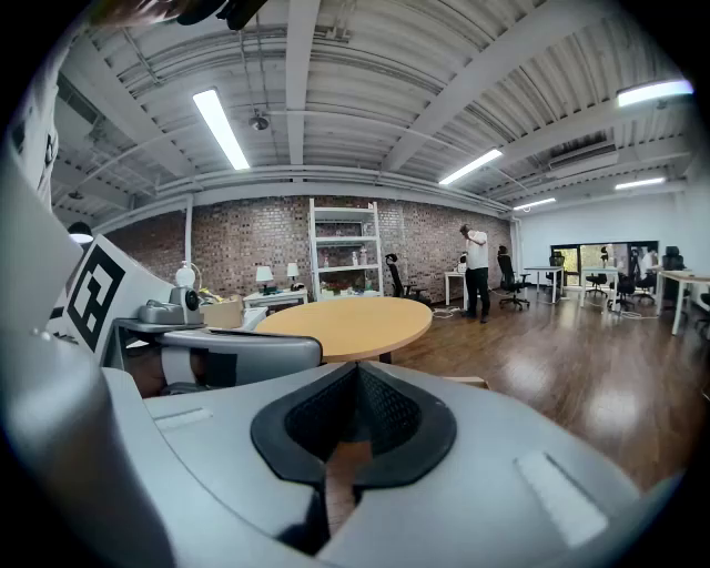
[INFO] lens-to-surface at x=375, y=320 distance: 81cm.
[INFO] depth to the surface at x=482, y=212: 392cm.
[INFO] depth reading for the surface at x=443, y=201: 348cm.
